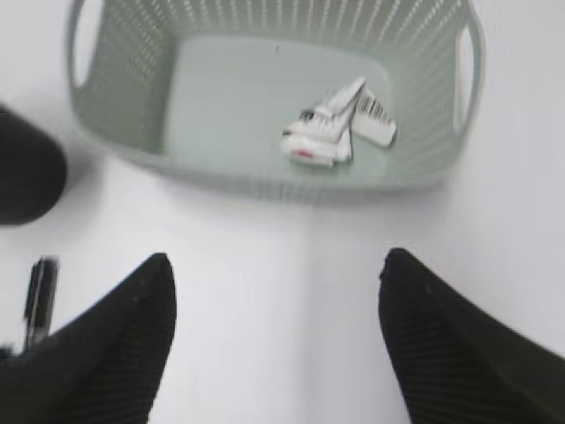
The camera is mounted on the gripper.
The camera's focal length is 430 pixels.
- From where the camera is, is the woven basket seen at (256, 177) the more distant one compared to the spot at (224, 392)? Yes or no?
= No
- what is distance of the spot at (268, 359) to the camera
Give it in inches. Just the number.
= 10.9
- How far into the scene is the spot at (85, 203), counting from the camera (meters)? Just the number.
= 0.291
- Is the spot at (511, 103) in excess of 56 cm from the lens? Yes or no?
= No
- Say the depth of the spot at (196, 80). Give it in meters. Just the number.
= 0.311
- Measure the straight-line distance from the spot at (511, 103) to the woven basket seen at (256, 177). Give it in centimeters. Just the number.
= 21.3
